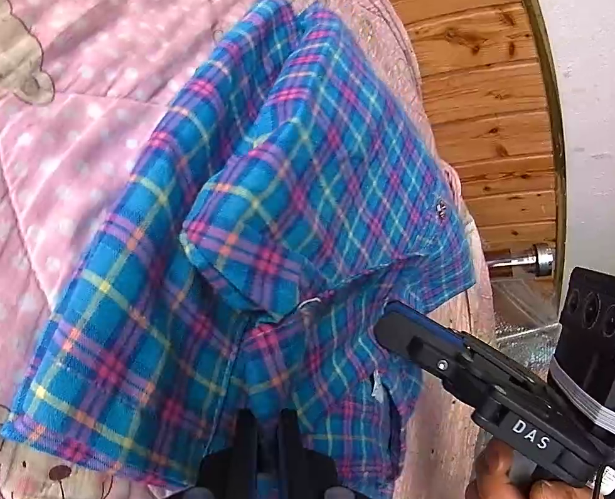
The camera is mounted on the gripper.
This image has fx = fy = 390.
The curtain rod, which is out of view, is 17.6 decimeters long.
**Question:** How far back from the lens is point (x=186, y=246)? Tell me briefly.
**Answer:** The camera is separated from point (x=186, y=246) by 4.3 inches.

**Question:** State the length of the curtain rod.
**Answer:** The curtain rod is 17.6 decimeters long.

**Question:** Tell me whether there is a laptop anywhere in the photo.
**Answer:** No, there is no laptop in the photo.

**Question:** Going by depth from the camera, is point (x=145, y=225) the nearer one relative to the blue plaid shirt at (x=290, y=200)? (yes/no)
**Answer:** Yes

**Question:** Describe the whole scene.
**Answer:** A blue plaid garment with pink, purple and yellow stripes lies partly folded on pink patterned bedding. Black gripper jaws reach in from the bottom edge, and a hand holds another black gripper device at the right. Wooden paneling and a pale surface are visible in the upper right.

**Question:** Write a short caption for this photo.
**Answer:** Grippers working with a plaid garment

